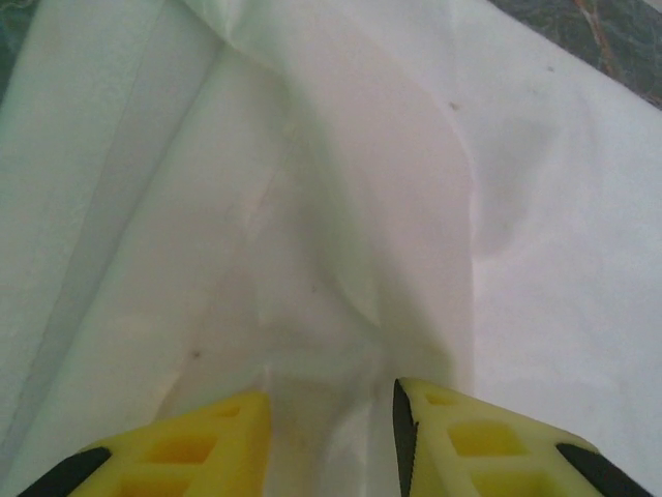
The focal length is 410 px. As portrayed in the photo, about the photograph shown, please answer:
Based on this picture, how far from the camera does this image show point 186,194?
0.298 ft

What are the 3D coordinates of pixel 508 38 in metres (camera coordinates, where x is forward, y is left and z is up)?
(0.113, -0.051, 0.059)

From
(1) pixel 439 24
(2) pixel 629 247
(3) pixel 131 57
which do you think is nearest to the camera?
(3) pixel 131 57

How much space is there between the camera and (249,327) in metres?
0.094

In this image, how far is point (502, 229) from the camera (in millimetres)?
114

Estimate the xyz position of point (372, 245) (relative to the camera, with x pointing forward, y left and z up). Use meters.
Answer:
(0.101, -0.012, 0.001)

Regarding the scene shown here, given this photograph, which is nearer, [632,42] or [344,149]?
[344,149]

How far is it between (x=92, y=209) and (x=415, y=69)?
8.5 centimetres

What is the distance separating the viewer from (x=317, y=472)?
0.099 metres

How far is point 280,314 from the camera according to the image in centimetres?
9.4

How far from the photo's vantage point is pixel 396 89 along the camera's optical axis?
10.5cm

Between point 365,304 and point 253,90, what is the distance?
2.27 inches

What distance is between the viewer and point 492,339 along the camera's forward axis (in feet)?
0.378

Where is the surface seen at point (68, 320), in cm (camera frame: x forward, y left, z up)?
(8.5, 5.4, -1.5)

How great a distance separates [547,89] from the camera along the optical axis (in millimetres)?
117

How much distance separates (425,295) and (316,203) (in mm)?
37

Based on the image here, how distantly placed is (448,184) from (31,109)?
3.83 inches

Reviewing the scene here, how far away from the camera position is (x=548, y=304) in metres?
0.120

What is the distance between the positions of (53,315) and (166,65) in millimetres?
58

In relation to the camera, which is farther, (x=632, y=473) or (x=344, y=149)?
(x=632, y=473)

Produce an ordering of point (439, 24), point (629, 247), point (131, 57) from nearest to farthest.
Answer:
point (131, 57), point (439, 24), point (629, 247)

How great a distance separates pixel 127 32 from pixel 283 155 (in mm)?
42

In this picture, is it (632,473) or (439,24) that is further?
(632,473)
